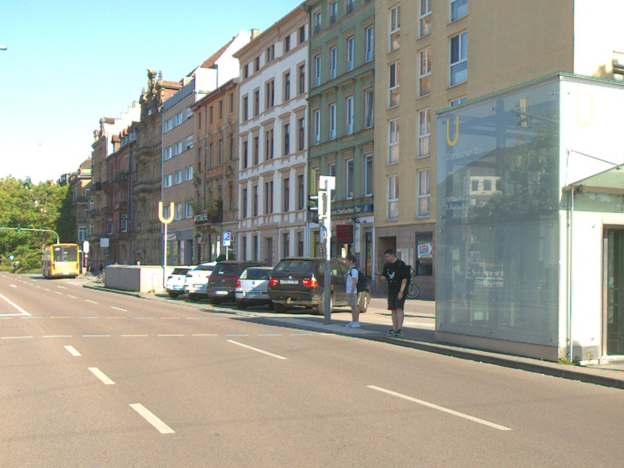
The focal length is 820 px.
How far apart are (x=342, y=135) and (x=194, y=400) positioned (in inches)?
1530

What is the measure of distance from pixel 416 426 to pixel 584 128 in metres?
6.64

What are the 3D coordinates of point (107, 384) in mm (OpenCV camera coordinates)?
(-2446, 1718, 9950)

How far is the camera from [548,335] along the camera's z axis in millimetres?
12512

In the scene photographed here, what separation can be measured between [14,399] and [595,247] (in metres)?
8.53

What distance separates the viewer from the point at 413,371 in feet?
38.2

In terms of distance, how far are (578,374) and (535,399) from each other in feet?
6.83

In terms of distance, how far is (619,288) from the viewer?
1362cm

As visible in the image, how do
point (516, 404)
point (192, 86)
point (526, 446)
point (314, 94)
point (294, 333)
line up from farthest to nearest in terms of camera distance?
1. point (192, 86)
2. point (314, 94)
3. point (294, 333)
4. point (516, 404)
5. point (526, 446)

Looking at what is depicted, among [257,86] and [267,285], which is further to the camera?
[257,86]

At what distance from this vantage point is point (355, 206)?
44974 millimetres

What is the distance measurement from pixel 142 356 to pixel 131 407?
459 cm

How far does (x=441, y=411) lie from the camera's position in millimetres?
8466

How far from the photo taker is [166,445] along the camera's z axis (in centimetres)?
697

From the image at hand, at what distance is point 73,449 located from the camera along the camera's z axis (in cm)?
672

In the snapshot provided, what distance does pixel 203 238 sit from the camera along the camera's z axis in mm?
72259

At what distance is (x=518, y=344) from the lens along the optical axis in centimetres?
1316

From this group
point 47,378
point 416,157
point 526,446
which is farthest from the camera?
point 416,157

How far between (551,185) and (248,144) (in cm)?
5116

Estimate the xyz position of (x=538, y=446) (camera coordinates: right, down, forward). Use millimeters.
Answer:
(1932, 1731, 6870)

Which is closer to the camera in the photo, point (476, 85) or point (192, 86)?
point (476, 85)

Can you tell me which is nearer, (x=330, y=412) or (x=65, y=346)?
(x=330, y=412)

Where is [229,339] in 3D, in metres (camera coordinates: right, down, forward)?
(-1.58, 1.94, 15.94)
